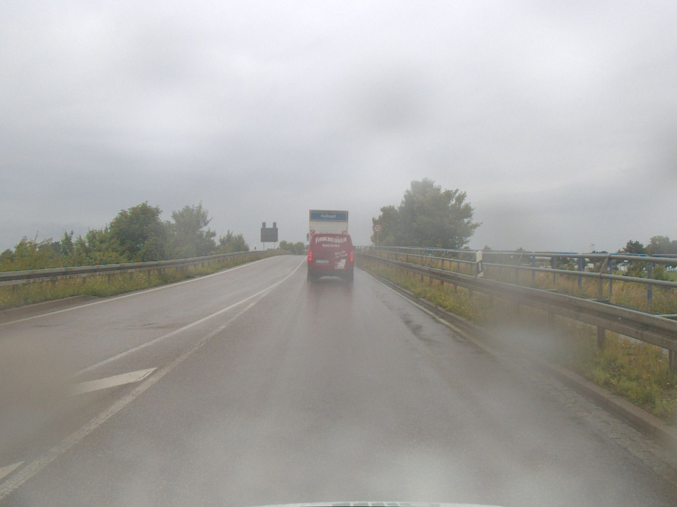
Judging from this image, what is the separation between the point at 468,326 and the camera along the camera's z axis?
13.1 m

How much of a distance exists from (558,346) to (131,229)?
36.2 meters

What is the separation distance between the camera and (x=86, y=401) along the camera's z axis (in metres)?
6.82

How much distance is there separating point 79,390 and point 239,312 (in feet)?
26.5

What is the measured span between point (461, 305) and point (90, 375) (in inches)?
369

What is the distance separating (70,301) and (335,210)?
2763cm

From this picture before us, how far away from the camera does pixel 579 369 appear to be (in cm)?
766

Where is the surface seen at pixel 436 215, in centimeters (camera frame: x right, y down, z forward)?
(756, -283, 5281)

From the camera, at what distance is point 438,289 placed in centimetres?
2101

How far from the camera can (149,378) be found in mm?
7943

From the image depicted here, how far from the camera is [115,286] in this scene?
2074 cm

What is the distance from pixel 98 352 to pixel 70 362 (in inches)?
30.1

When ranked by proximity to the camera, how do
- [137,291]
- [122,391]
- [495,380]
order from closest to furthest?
[122,391], [495,380], [137,291]

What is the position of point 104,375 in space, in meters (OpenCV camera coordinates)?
(-2.75, 1.37, 8.10)

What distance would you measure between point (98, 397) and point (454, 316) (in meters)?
9.18

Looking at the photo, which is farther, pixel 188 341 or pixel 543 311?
pixel 543 311

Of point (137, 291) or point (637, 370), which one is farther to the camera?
point (137, 291)

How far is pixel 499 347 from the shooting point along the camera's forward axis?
10.7 meters

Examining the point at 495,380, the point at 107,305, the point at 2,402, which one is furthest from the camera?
the point at 107,305

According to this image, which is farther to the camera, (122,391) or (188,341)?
(188,341)

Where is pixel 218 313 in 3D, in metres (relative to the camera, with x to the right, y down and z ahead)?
(-2.63, 1.25, 15.08)

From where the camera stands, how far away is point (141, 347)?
34.4 ft

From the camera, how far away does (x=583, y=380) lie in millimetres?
7520
